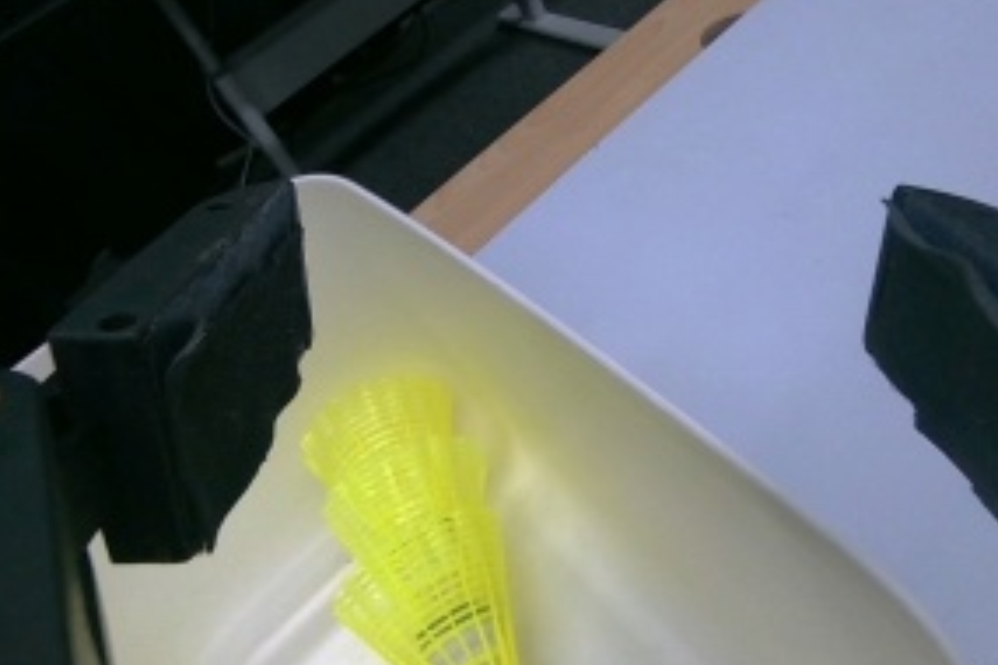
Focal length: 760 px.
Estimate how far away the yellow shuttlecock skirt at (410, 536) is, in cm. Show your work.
Physical span: about 5.5 cm
Edges: (349, 549), (496, 518)
Span in pixels = sqrt((496 - 349)^2 + (549 - 518)^2) = 150 px
Depth = focal length * physical span / span in pixels = 760 * 5.5 / 150 = 27.9 cm
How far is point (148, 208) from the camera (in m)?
1.630
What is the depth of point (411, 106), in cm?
195.8
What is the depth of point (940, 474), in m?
0.265
